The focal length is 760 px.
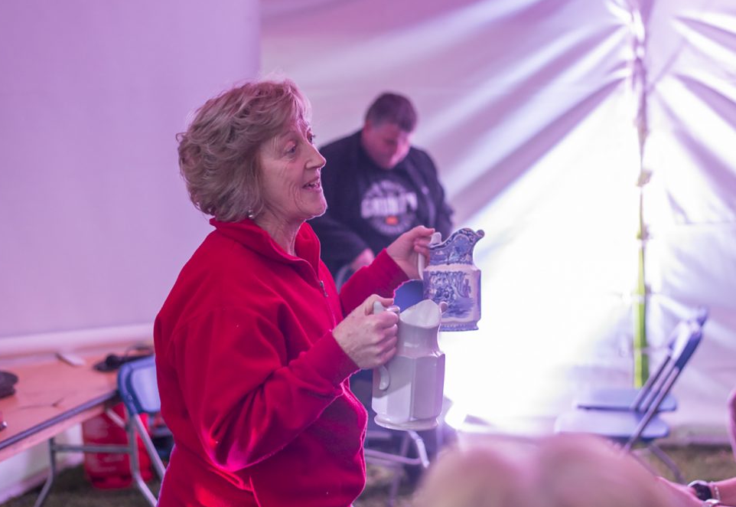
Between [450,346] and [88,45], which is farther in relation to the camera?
[450,346]

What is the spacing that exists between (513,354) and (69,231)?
2.38 m

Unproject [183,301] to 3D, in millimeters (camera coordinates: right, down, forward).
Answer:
(-297, 77, 1218)

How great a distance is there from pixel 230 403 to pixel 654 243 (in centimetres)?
348

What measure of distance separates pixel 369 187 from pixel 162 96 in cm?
104

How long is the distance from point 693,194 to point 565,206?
0.68 metres

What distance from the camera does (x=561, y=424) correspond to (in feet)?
10.4

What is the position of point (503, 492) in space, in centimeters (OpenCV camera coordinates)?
(12, 21, 66)

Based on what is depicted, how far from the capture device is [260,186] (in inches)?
52.9

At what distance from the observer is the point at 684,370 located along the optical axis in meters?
4.08

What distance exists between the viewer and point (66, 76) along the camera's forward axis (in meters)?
3.29

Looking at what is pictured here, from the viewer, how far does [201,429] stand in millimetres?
1170

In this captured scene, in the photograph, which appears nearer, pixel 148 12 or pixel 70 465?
pixel 148 12

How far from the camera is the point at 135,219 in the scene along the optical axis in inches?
139

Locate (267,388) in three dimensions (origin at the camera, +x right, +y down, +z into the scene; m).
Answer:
(-0.15, 0.20, 1.13)

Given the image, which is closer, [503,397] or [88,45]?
[88,45]

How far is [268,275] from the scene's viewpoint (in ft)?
4.13

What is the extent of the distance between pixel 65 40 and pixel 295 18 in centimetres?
118

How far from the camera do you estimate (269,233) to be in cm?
137

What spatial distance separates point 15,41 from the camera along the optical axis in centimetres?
316

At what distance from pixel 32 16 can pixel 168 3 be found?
576 mm
